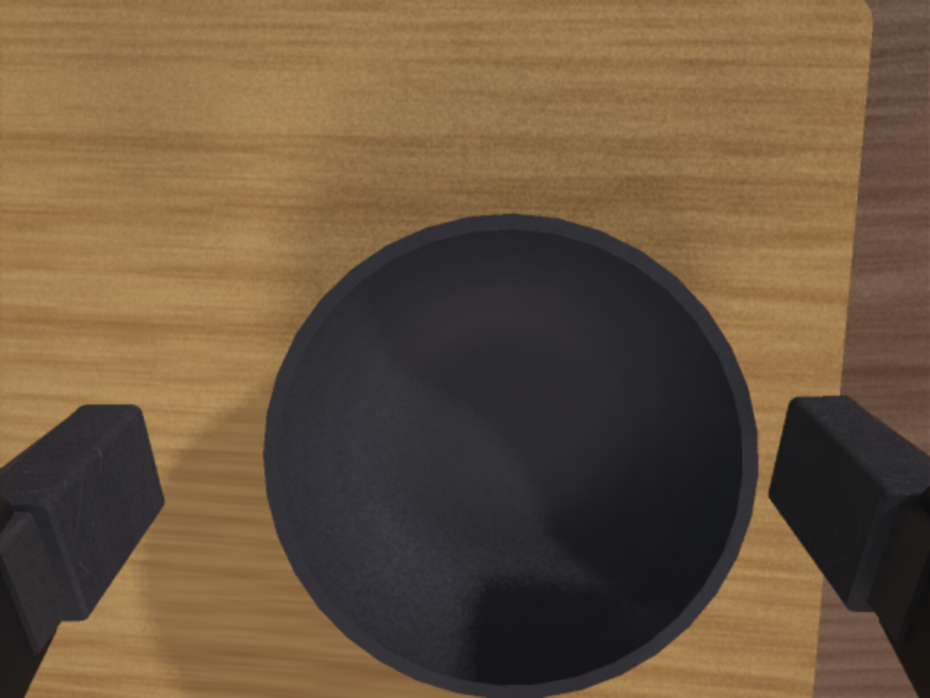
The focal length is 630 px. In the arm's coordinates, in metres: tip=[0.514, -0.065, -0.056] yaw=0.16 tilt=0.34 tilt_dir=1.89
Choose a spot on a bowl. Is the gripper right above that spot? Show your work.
Bowl: pixel (510, 455)
Going straight down, the gripper lands at: (475, 409)
Error right in the picture: about 0.008 m
Error up in the picture: about -0.011 m
Picture right, in the arm's axes = (cos(yaw), sin(yaw)) = (cos(0.16), sin(0.16)) = (0.987, 0.159)
Picture up, in the arm's axes = (-sin(yaw), cos(yaw)) = (-0.159, 0.987)
Move = error right * picture right + error up * picture up = 0.008 * (0.987, 0.159) + (-0.011) * (-0.159, 0.987) = (0.010, -0.010) m
Target = tip + move = (0.514, -0.065) + (0.010, -0.010) = (0.524, -0.075) m
Length of the move = sqrt(0.010^2 + (-0.010)^2) = 0.014 m
Lined up (within 0.02 m)? 0.014 < 0.02, so yes
